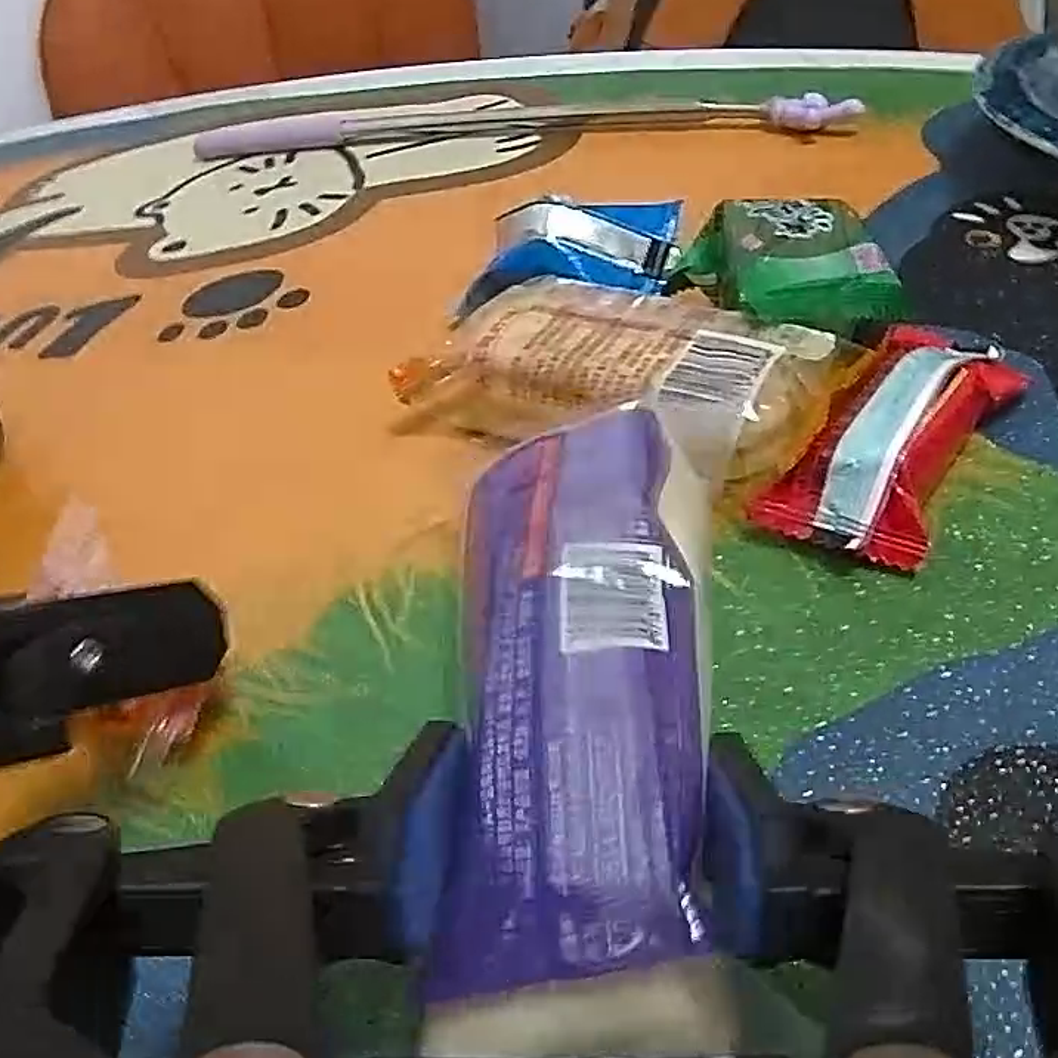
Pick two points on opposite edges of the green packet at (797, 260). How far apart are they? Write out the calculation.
True span ≈ 4.4 cm
Edges: (711, 245), (896, 278)
Span in the image = √((896 − 711)² + (278 − 245)²) = 188 px
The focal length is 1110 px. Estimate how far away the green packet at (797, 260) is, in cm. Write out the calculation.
Depth = focal length × true span / span in the image = 1110 × 4.4 / 188 = 26.0 cm
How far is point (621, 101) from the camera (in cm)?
43.4
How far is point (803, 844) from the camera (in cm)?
9.4
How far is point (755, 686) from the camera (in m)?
0.19
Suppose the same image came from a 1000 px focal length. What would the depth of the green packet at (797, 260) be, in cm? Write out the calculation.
Depth = focal length × true span / span in the image = 1000 × 4.4 / 188 = 23.4 cm
